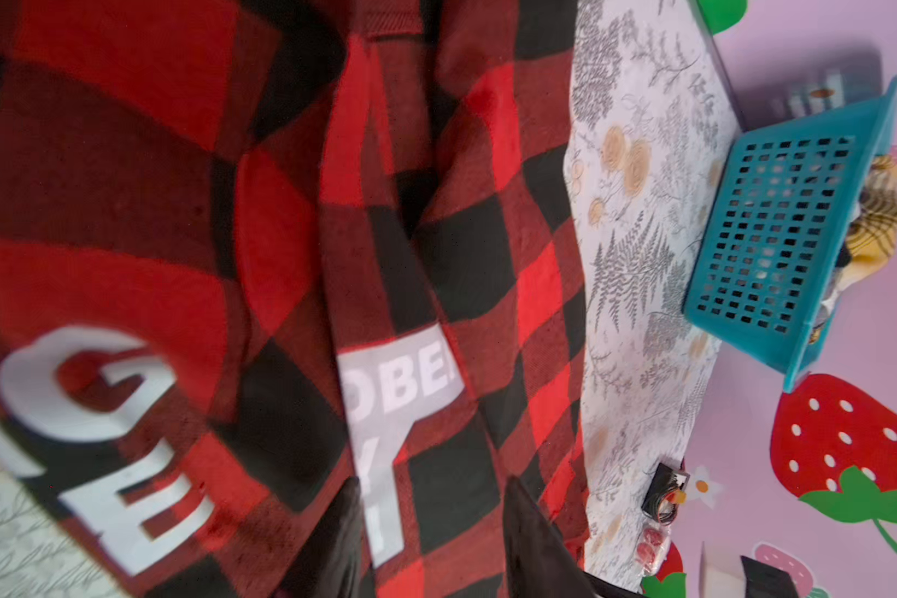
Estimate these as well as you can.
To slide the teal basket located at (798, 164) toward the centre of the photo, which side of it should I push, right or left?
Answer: right
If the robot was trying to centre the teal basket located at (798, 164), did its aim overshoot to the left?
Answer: yes
